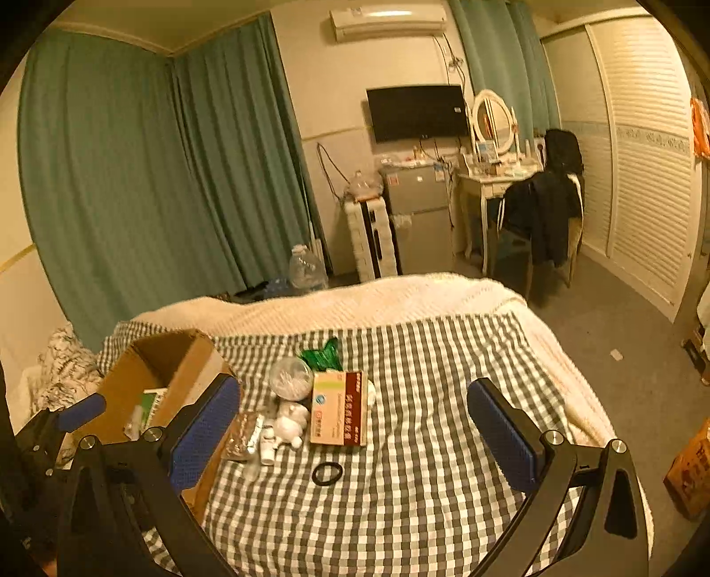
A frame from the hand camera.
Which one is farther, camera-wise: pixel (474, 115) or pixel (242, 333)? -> Pixel (474, 115)
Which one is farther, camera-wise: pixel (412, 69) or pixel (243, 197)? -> Pixel (243, 197)
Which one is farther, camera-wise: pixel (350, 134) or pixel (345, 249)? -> Pixel (345, 249)
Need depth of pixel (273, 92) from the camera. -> 1.61 metres
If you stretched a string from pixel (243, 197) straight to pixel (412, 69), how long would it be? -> 1.70 metres
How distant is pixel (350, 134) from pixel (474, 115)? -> 0.98 metres
